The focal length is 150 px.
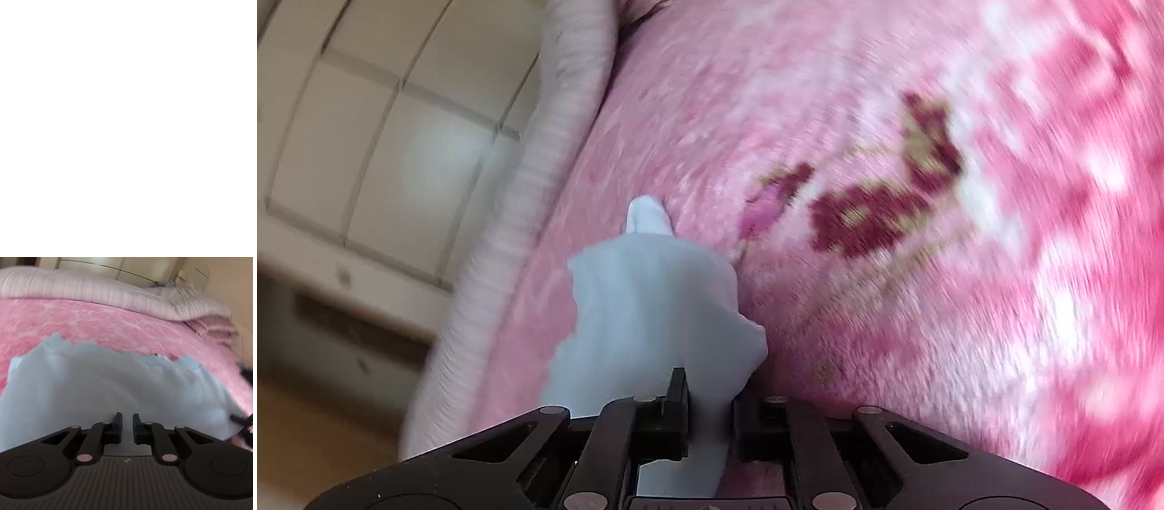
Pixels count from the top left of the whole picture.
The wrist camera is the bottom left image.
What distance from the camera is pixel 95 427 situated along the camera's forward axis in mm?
96

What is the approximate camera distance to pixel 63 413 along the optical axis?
153 mm

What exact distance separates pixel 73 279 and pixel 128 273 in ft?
5.15

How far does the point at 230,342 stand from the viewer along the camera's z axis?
952 millimetres

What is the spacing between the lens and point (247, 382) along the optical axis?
58.4 centimetres

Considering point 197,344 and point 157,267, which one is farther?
point 157,267

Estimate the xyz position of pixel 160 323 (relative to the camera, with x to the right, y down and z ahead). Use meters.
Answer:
(0.184, -0.324, 0.718)

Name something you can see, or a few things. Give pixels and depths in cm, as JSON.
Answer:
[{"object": "pink plush bed blanket", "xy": [33, 321], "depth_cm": 34.9}, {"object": "white ribbed cover", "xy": [71, 284], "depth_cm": 52.5}]

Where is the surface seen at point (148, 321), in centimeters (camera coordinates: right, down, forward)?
(10.6, -30.5, 66.2)

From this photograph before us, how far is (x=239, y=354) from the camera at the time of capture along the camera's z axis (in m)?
0.91

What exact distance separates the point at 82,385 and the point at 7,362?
17.3 cm

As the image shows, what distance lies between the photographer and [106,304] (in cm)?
63.4

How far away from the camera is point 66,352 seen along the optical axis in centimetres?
24.5

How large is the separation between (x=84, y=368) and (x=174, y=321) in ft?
2.81

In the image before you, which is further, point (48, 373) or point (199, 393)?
point (199, 393)

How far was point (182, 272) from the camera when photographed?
1.57 metres

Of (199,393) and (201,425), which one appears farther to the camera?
(199,393)

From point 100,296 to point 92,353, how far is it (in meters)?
0.49
